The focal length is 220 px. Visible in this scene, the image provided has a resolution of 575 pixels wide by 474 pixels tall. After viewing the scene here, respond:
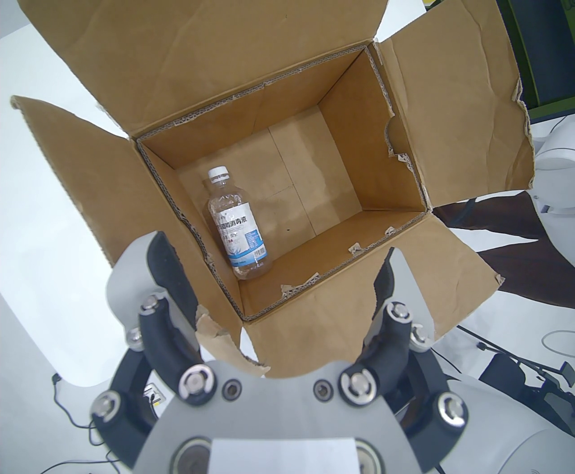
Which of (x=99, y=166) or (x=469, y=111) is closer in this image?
(x=99, y=166)

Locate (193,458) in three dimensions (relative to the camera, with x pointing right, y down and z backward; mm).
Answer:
(-20, 52, -47)

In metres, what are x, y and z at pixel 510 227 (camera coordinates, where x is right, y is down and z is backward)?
(0.817, -0.042, -0.699)

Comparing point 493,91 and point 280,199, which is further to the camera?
point 280,199

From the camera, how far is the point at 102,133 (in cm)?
15.1

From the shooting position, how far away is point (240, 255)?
1.099ft

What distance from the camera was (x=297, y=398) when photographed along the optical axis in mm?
56

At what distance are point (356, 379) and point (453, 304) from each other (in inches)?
9.56

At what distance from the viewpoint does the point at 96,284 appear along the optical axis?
35.0cm

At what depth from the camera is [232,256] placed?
33.9 cm

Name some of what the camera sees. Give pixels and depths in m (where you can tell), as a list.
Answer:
- clear water bottle (236, 225)
- open cardboard box (279, 148): 0.393 m

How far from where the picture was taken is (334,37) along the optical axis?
22.2 cm

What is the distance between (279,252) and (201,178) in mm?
193

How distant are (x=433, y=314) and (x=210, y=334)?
9.03 inches

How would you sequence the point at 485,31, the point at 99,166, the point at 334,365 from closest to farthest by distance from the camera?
the point at 334,365, the point at 99,166, the point at 485,31

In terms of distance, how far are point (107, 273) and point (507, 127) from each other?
0.59 m

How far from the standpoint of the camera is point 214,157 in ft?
1.21

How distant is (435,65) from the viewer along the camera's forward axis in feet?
0.73
